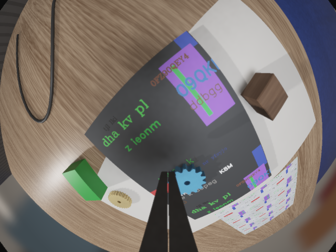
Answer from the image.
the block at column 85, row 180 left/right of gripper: left
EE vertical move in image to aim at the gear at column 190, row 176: down
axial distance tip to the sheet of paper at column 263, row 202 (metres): 0.024
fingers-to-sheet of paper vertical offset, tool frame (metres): down by 0.149
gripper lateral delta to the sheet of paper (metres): right by 0.222
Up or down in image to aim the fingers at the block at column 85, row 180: down
